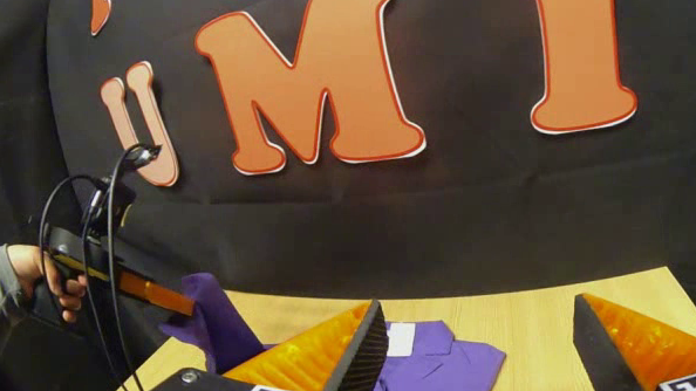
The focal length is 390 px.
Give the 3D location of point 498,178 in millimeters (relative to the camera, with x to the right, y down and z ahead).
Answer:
(230, -27, 544)

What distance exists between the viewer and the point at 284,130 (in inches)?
23.67

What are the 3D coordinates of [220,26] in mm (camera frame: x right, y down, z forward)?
(-234, -300, 550)

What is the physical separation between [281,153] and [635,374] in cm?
60.5

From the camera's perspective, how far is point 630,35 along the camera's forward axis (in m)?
0.350

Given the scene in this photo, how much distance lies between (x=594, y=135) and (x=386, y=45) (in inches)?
13.36

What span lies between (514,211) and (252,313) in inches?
27.06

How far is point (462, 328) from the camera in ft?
2.163

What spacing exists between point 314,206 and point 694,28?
705 mm

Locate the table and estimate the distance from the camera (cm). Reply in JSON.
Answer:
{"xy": [557, 327], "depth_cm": 56.7}

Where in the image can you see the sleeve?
(217,320)

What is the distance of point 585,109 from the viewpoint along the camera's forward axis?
0.432 m

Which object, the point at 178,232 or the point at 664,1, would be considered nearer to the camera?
the point at 664,1

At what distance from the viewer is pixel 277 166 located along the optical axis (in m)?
0.651

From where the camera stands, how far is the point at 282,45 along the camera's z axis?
52.9 centimetres

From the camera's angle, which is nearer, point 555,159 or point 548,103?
point 548,103

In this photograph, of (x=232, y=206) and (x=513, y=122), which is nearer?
(x=513, y=122)

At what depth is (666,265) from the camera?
1.818ft

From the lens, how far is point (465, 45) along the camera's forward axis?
442 millimetres
